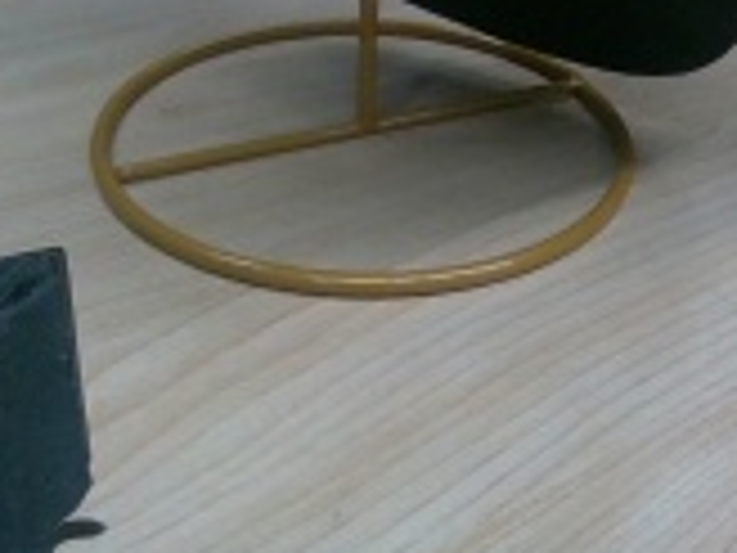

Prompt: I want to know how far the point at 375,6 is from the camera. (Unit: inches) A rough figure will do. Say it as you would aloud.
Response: Eleven inches.

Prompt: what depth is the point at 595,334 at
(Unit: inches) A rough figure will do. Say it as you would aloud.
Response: Nine inches.

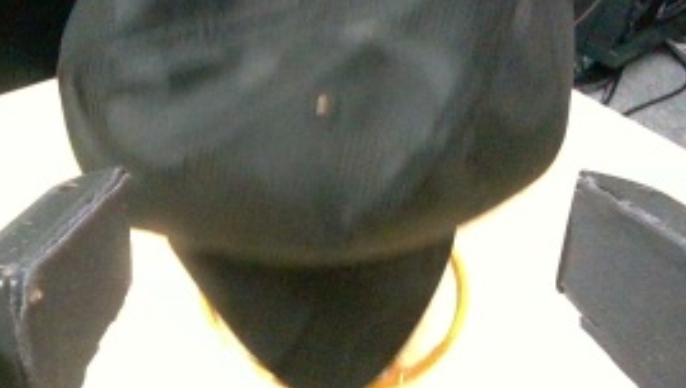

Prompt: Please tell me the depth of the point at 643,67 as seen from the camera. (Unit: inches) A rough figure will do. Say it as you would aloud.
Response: Sixty-seven inches.

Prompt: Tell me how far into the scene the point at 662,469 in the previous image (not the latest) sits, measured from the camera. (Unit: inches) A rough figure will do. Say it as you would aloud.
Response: Eight inches.

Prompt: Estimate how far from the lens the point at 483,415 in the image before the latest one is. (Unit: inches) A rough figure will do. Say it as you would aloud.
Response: Eight inches.

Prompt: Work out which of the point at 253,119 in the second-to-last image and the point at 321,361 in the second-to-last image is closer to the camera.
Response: The point at 321,361 in the second-to-last image.

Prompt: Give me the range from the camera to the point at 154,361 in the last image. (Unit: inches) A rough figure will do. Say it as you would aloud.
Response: Eleven inches.

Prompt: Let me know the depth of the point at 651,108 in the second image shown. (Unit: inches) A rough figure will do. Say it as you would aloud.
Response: Sixty-two inches.

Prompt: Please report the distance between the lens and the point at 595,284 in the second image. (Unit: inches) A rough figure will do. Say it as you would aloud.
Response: Four inches.

